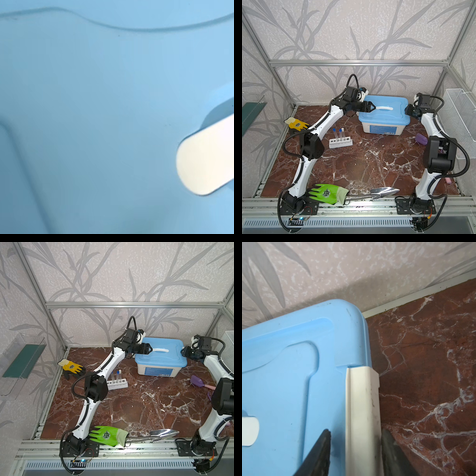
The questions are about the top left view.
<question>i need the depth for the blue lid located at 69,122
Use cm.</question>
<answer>around 12.3 centimetres</answer>
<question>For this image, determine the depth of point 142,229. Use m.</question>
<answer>around 0.118 metres</answer>
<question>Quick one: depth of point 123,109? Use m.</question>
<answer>around 0.131 metres</answer>
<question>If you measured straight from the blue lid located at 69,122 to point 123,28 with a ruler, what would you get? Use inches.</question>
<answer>around 1.9 inches</answer>
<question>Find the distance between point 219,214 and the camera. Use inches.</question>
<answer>around 5.1 inches</answer>
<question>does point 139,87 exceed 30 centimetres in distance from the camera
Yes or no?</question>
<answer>no</answer>
